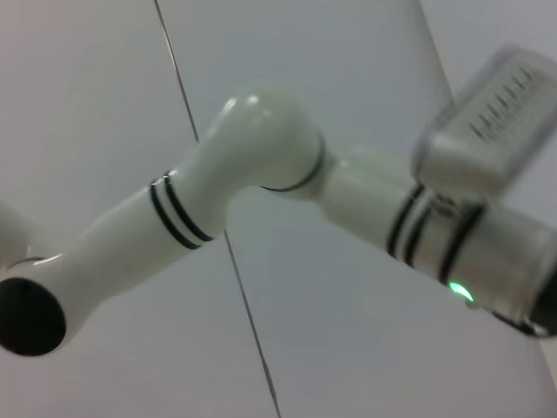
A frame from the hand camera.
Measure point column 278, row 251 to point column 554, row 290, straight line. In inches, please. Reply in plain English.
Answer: roughly 18.7 in
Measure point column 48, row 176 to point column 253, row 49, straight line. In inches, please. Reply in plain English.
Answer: roughly 12.2 in
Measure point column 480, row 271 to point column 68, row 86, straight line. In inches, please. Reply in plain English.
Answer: roughly 23.2 in
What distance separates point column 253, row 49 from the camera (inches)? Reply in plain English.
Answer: 33.6 in.
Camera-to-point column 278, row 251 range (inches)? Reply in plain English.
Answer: About 32.3 in from the camera.
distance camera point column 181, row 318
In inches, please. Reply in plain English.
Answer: Roughly 30.7 in.
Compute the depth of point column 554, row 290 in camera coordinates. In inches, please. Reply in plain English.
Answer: Looks like 14.6 in.
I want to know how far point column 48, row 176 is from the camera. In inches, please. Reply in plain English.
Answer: That's 30.5 in.
